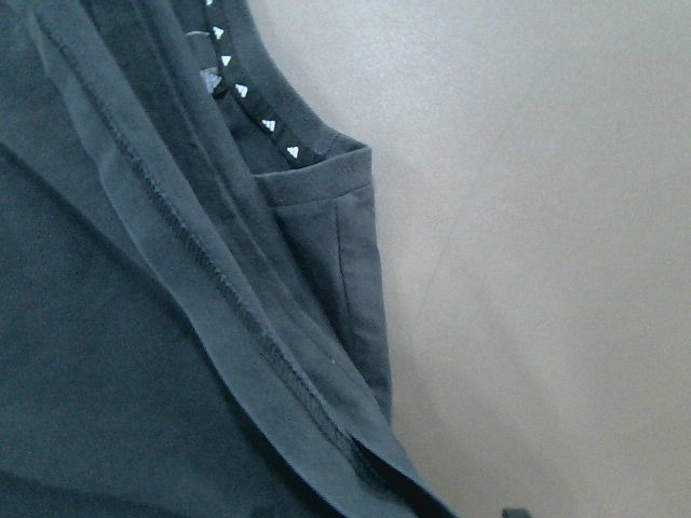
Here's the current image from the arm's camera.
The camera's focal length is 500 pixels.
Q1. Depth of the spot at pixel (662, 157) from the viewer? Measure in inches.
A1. I'd say 8.4 in.

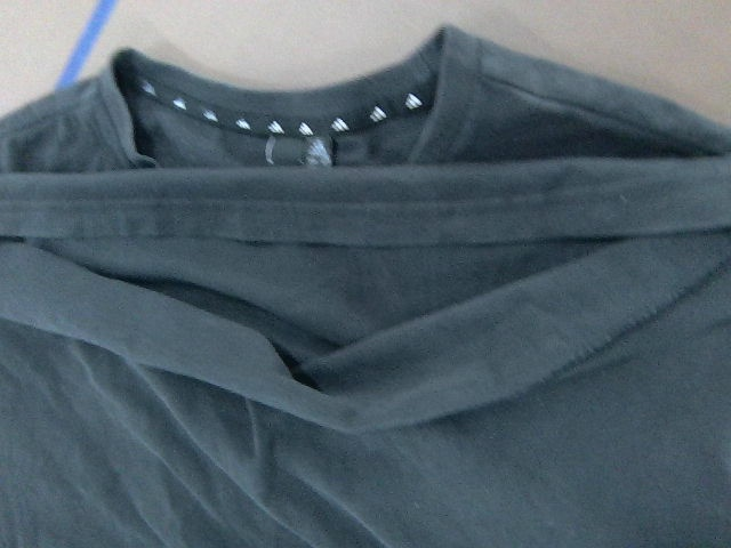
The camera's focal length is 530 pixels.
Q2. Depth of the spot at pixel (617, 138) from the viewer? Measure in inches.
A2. I'd say 9.0 in.

